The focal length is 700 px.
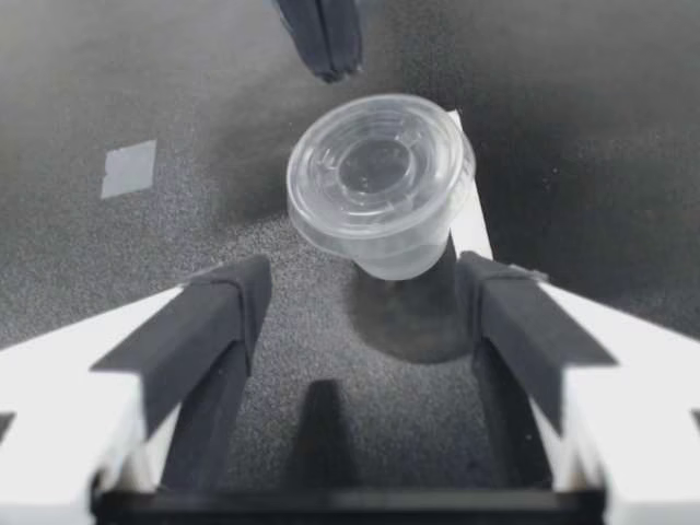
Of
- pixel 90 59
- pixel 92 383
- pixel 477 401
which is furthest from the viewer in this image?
pixel 90 59

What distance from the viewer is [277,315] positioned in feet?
0.62

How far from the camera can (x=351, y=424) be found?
0.17 metres

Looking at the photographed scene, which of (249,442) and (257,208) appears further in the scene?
(257,208)

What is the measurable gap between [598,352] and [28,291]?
0.19 metres

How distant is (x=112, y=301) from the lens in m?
0.21

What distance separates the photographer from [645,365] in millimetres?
70

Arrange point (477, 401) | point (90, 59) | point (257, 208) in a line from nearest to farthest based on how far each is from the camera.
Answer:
point (477, 401) → point (257, 208) → point (90, 59)

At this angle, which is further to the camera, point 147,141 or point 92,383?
point 147,141

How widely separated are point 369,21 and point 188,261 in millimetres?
111

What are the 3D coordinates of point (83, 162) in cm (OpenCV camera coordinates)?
(-9.3, -3.9, 24.6)

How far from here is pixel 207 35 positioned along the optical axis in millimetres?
268

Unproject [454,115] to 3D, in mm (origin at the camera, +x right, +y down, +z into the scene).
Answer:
(33, -48, 214)

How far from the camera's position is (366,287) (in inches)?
7.38

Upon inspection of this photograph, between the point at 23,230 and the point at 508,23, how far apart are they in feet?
0.58

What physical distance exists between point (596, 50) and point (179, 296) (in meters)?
0.17

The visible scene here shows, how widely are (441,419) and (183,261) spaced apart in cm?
9.3

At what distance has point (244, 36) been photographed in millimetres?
262

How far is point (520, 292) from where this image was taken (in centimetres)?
9.6

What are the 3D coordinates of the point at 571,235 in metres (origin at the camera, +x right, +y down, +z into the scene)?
(0.058, -0.010, 0.181)

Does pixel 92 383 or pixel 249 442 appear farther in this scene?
pixel 249 442

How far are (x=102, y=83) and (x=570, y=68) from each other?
17.2cm

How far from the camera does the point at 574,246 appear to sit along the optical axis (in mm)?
179
